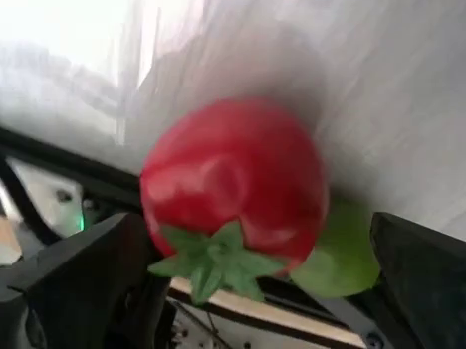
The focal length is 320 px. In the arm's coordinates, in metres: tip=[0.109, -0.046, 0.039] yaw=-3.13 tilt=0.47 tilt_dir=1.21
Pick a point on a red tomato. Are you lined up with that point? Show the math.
Red tomato: pixel (234, 186)
Going straight down, the gripper lands at: (252, 229)
Error right in the image ≈ -0.006 m
Error up in the image ≈ 0.025 m
Image right, in the arm's axes = (cos(yaw), sin(yaw)) = (cos(-3.13), sin(-3.13)) = (-1.000, -0.012)
Image up, in the arm's axes = (-sin(yaw), cos(yaw)) = (0.012, -1.000)
Move = error right × image right + error up × image up = -0.006 × (-1.000, -0.012) + 0.025 × (0.012, -1.000) = (0.006, -0.025) m
Goal = tip + move = (0.109, -0.046) + (0.006, -0.025) = (0.115, -0.071) m
Distance to move = √(0.006² + (-0.025)²) = 0.026 m
Lined up (within 0.02 m)? 0.026 ≥ 0.02, so no
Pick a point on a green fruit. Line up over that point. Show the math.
Green fruit: pixel (345, 259)
Going straight down, the gripper lands at: (252, 229)
Error right in the image ≈ 0.041 m
Error up in the image ≈ -0.032 m
Image right, in the arm's axes = (cos(yaw), sin(yaw)) = (cos(-3.13), sin(-3.13)) = (-1.000, -0.012)
Image up, in the arm's axes = (-sin(yaw), cos(yaw)) = (0.012, -1.000)
Move = error right × image right + error up × image up = 0.041 × (-1.000, -0.012) + (-0.032) × (0.012, -1.000) = (-0.041, 0.032) m
Goal = tip + move = (0.109, -0.046) + (-0.041, 0.032) = (0.068, -0.014) m
Distance to move = √((-0.041)² + 0.032²) = 0.052 m
Lined up before moving (within 0.02 m)? 0.052 ≥ 0.02, so no
